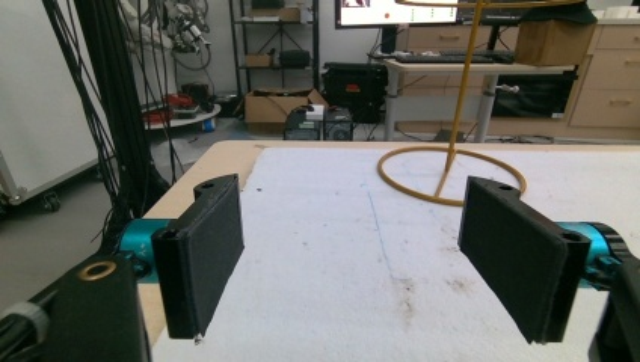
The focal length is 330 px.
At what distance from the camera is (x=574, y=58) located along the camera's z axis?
4.692 ft

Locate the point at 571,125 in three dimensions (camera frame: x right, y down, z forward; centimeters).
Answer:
(192.0, -42.3, 248.4)

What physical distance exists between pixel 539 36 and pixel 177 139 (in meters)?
2.294

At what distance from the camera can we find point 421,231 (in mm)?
285

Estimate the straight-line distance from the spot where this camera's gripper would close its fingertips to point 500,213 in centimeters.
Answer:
4.7

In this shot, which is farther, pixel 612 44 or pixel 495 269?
pixel 612 44

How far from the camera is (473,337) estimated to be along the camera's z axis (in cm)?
18.7

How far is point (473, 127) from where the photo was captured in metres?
2.284

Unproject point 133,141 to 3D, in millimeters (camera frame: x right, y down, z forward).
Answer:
(-630, -136, 1100)

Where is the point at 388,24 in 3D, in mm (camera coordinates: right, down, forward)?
(343, -785, 1637)

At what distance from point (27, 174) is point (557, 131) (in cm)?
340.5

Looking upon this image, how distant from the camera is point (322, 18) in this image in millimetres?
2971

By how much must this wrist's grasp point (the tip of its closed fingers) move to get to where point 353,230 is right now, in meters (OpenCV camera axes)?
(0.020, 0.035, 0.174)

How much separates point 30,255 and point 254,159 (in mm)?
1424

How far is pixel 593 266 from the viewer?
2.77 inches

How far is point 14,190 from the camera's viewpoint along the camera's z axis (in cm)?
150.3

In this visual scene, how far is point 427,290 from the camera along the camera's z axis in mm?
221

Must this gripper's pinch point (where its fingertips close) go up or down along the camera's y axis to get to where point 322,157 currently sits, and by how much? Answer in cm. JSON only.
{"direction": "up", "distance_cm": 3.9}

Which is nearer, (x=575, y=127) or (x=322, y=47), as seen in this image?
(x=575, y=127)

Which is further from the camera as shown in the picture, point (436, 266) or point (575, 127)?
point (575, 127)

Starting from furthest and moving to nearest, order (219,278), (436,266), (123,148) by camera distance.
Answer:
1. (123,148)
2. (436,266)
3. (219,278)

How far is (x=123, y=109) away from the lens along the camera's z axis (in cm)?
106.0

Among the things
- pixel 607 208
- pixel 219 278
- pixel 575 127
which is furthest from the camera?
pixel 575 127

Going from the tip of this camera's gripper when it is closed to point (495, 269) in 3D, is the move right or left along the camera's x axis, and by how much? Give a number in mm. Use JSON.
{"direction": "right", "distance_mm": 38}

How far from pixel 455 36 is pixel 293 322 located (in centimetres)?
264.1

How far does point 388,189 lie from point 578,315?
7.59 inches

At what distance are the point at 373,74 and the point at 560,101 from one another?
1431 millimetres
